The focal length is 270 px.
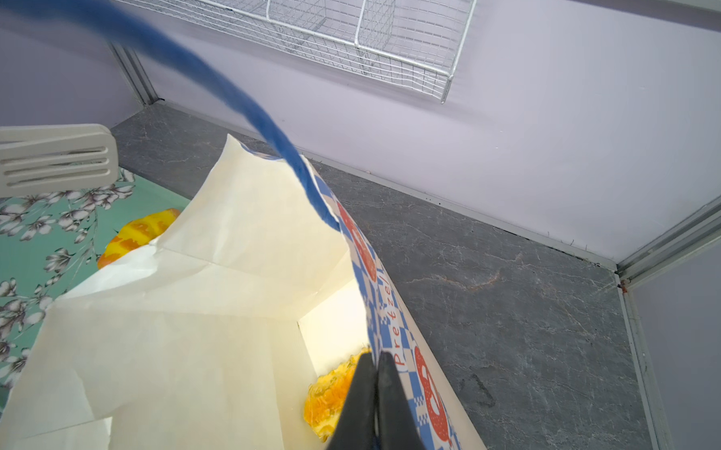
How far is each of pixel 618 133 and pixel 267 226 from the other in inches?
20.01

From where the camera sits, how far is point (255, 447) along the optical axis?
0.248 meters

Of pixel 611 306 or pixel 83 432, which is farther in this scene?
pixel 611 306

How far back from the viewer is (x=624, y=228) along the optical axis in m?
0.482

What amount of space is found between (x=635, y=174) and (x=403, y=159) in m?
0.389

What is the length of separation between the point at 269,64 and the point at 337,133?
18.1cm

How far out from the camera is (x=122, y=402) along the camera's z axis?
19.5cm

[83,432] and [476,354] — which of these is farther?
[476,354]

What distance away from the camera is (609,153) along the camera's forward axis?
408 millimetres

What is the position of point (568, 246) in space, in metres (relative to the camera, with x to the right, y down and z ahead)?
(0.430, 0.041, 0.540)

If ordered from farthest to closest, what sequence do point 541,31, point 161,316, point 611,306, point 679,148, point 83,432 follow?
1. point 611,306
2. point 679,148
3. point 541,31
4. point 161,316
5. point 83,432

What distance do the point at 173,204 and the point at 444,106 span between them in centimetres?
52.0

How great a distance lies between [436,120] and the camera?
1.584ft

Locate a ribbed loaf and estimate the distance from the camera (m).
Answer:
(330, 395), 0.285 m

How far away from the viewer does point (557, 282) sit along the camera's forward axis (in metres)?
0.478

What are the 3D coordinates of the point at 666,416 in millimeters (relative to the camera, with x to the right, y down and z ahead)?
(465, 272, 398)

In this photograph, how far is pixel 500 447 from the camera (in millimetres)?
343

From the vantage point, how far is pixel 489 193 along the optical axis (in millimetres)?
543
